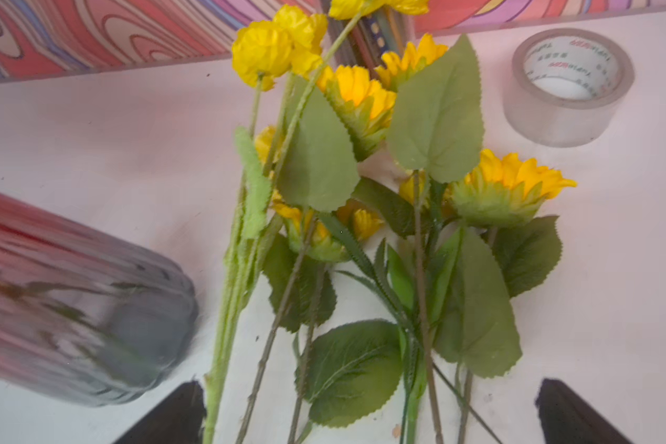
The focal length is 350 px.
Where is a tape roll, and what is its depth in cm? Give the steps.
Position in the image: (574, 74)
Endpoints: (554, 146), (583, 30)
Size in pixels = √((583 - 554)² + (146 - 30)²) = 120 px
Real size ≈ 11.1 cm
Distance = focal length × real size / size in pixels = 350 × 11.1 / 120 = 32.4 cm
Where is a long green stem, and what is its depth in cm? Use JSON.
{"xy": [420, 192], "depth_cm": 25.9}
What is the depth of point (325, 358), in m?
0.26
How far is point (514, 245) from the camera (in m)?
0.27
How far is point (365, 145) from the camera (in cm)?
26.3
